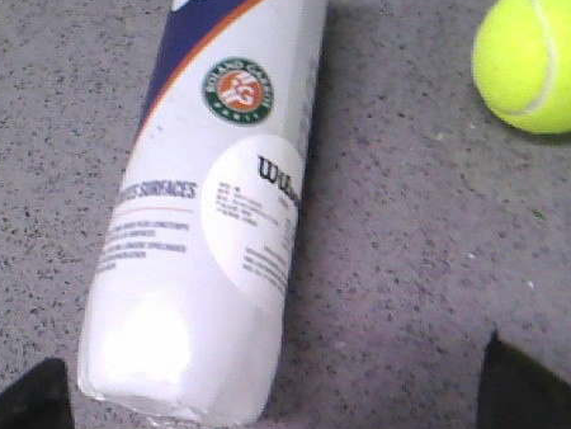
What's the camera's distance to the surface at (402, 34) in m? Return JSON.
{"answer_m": 0.341}
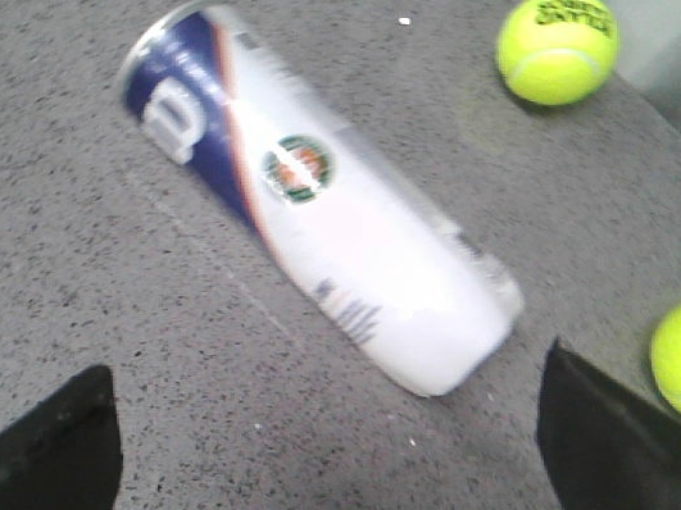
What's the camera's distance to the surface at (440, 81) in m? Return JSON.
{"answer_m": 0.406}
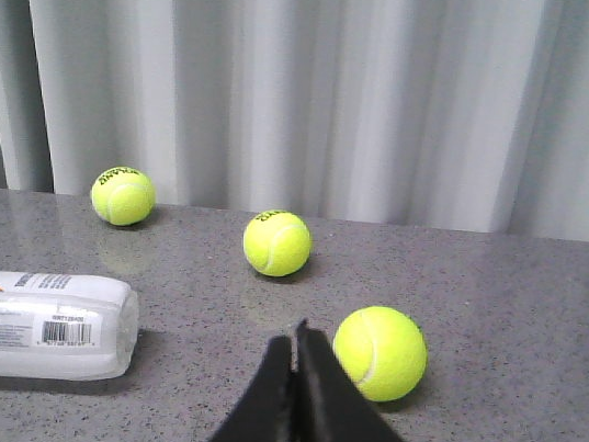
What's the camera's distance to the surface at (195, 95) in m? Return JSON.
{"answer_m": 0.647}
